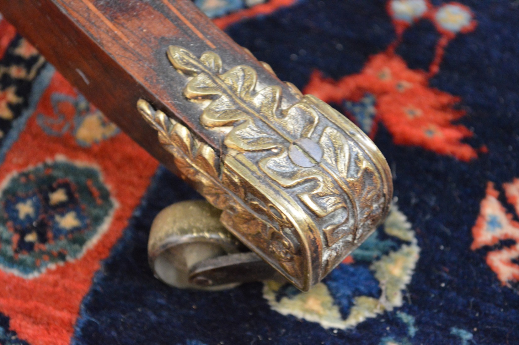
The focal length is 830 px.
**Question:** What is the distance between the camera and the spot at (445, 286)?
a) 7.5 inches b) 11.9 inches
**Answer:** b)

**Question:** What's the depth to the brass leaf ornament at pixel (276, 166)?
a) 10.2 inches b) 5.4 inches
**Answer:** a)

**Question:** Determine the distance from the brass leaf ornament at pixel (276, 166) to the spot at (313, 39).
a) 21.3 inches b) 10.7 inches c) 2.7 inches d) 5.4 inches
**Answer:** d)

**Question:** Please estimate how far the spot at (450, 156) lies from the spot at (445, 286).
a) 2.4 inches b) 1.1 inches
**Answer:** a)

